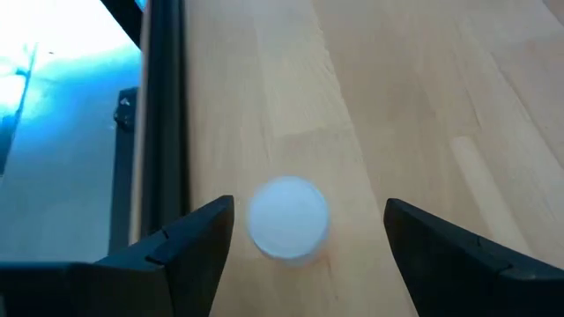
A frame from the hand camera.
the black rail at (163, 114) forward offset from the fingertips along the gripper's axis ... 7.0 cm
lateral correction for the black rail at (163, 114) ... Left
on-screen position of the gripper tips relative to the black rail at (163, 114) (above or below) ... Below
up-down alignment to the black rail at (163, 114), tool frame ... Up by 2.4 cm
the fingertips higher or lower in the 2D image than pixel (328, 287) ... Higher
